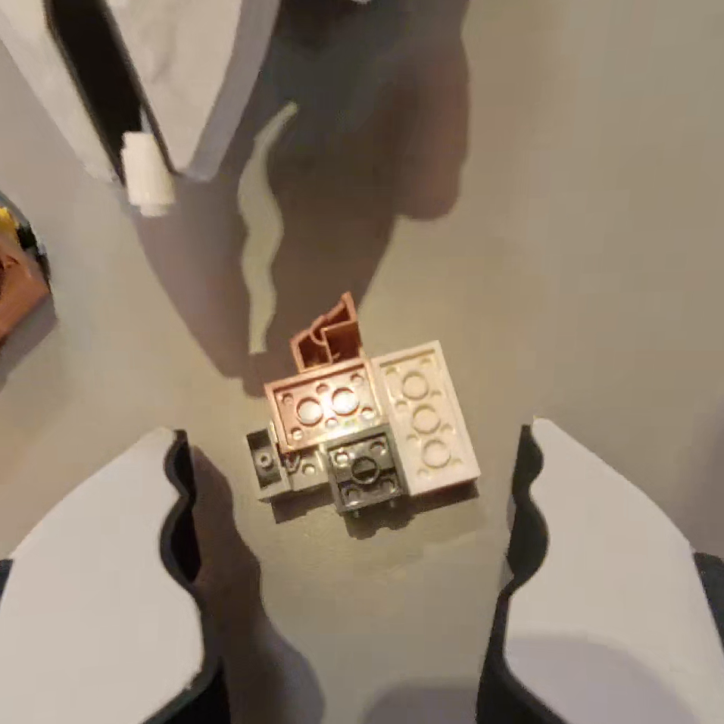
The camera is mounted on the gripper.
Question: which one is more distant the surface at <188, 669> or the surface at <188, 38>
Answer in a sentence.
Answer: Checking the surface at <188, 669> against the surface at <188, 38>, the farther from the camera turns out to be the surface at <188, 38>.

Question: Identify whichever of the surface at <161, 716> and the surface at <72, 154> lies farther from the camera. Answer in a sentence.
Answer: Depth comparison of the surface at <161, 716> and the surface at <72, 154>: the farther is the surface at <72, 154>.

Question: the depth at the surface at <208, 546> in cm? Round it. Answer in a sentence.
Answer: From the viewpoint of this photo, the surface at <208, 546> is 14 cm away.

